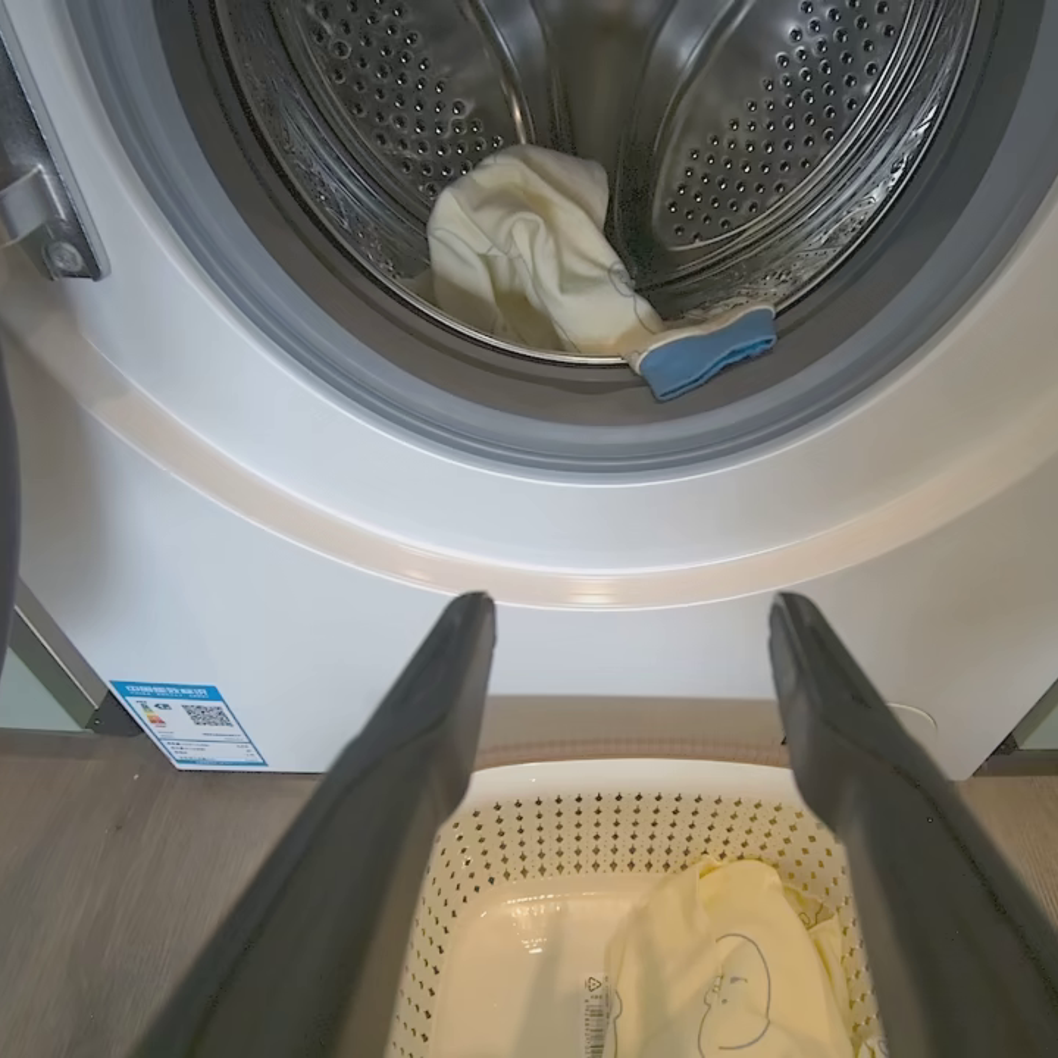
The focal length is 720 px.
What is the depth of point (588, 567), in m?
0.391
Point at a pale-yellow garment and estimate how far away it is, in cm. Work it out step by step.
Position in the image: (722, 949)
Endpoints: (607, 959), (841, 959)
Span in the image = 841 − 607 = 234 px
Real span ≈ 14.8 cm
Depth = focal length × real span / span in the image = 720 × 14.8 / 234 = 45.5 cm
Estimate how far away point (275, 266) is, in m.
0.274
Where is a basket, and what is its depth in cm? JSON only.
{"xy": [565, 835], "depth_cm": 47.4}
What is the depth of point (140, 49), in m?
0.218
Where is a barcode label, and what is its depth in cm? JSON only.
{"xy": [591, 986], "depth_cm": 46.1}
